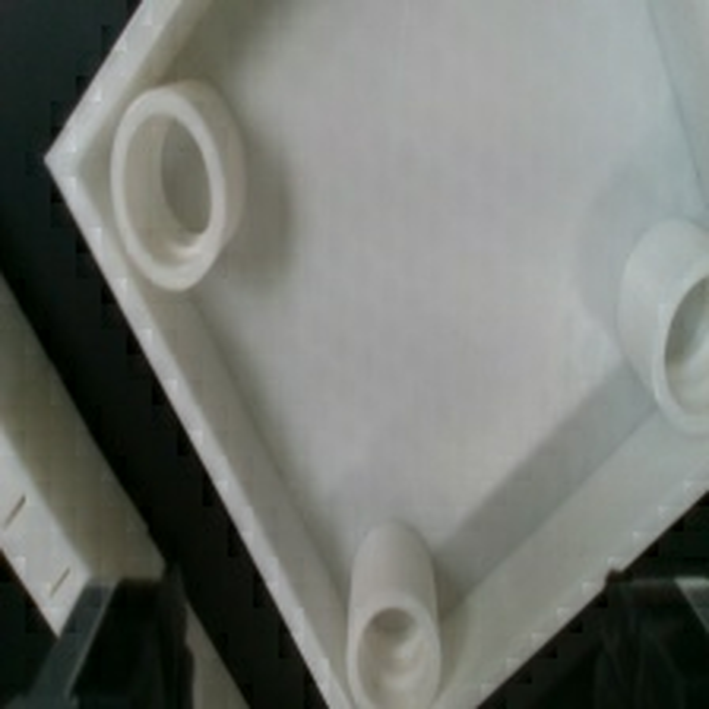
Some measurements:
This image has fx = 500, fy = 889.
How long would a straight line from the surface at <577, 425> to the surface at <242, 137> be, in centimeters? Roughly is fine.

Approximately 13 centimeters.

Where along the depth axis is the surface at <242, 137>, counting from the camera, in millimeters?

Approximately 166 millimeters.

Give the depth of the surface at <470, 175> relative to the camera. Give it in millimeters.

Approximately 167 millimeters.

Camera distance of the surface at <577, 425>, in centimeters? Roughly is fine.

Approximately 18 centimeters.

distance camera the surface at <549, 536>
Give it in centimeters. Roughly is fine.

Approximately 19 centimeters.

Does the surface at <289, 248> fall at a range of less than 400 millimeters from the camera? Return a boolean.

True

